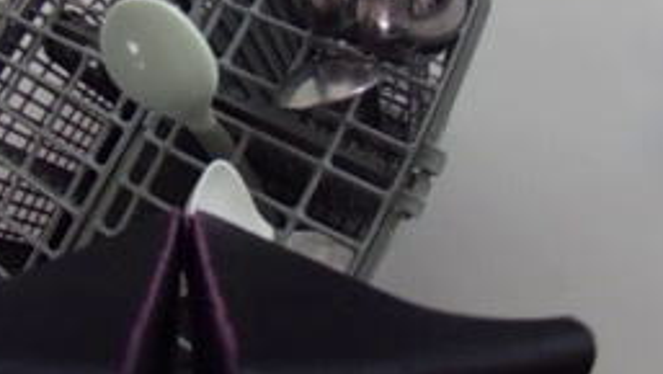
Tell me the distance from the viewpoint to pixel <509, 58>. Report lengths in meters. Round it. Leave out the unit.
0.27
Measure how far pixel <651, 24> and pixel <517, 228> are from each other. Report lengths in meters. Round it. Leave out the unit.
0.13
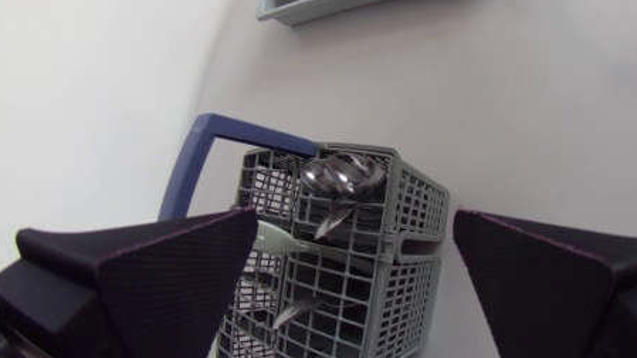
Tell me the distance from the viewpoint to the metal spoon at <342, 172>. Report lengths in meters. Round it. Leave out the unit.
0.19
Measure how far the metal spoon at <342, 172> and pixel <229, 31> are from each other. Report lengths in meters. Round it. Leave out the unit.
0.59
